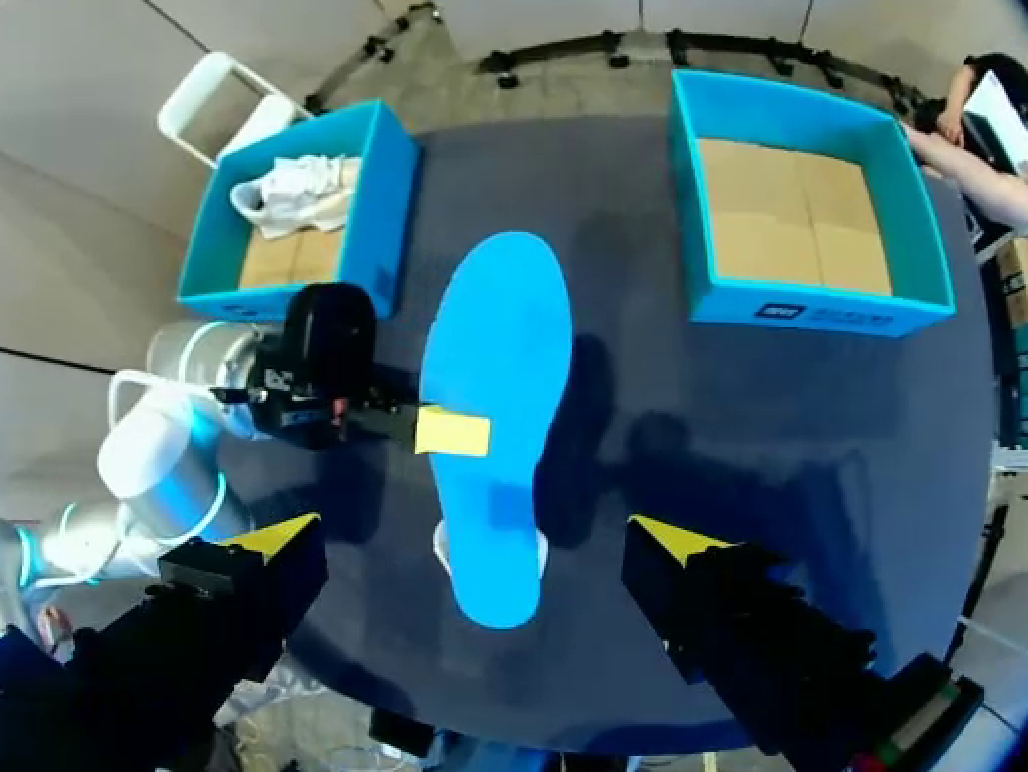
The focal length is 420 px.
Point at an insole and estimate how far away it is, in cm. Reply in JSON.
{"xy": [501, 397], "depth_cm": 23.3}
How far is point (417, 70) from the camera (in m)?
1.688
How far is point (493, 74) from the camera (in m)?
1.552
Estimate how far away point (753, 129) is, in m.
0.436
